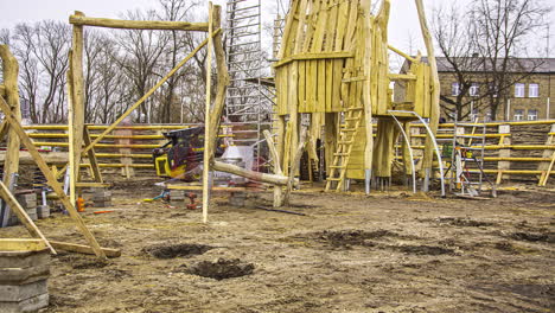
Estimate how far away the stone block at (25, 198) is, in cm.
746.5
